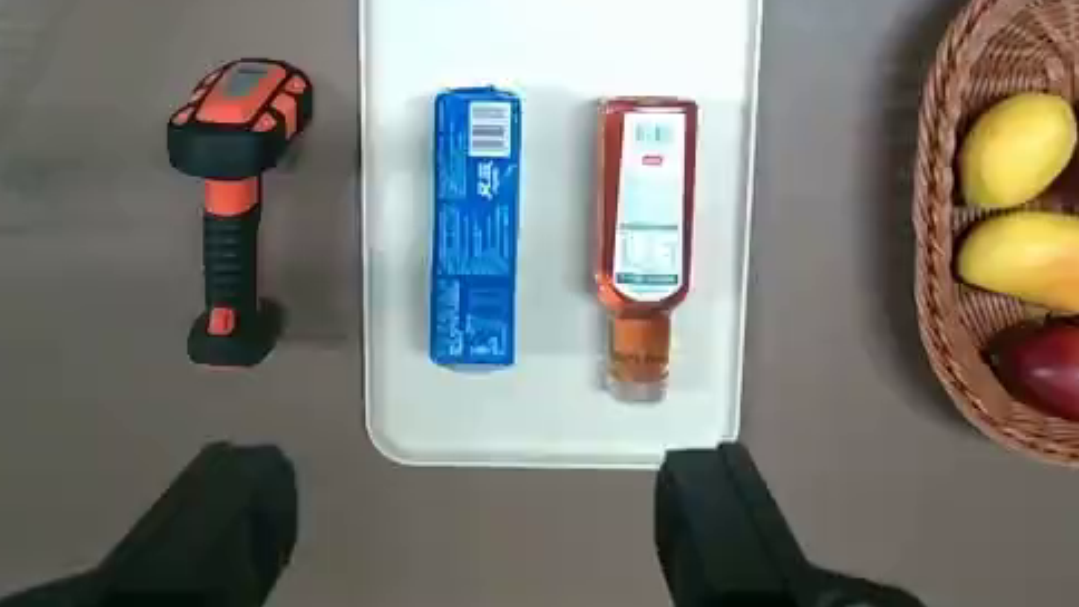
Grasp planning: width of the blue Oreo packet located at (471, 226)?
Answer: Around 2.2 inches.
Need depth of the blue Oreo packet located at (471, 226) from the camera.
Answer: Around 21.4 inches.
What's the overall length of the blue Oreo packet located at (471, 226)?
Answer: Around 7.0 inches.
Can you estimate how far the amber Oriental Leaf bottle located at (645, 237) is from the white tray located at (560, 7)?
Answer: Around 6.5 inches.
